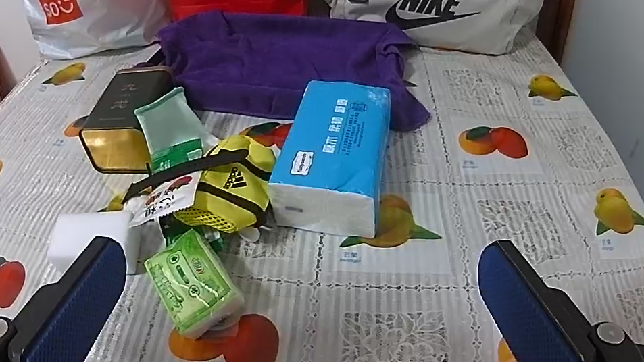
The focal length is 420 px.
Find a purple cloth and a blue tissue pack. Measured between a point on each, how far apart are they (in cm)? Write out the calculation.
Purple cloth: at (235, 63), depth ~ 58.8 cm
Blue tissue pack: at (329, 167), depth ~ 33.8 cm
Offset in the image plane ~ 16.9 cm
Depth offset = 58.8 - 33.8 = 25.0 cm
Distance = sqrt(offset in the image plane**2 + depth offset**2) = sqrt(16.9**2 + 25.0**2) = 30.2 cm
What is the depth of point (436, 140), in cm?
44.2
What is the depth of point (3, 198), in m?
0.391
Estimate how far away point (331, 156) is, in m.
0.347
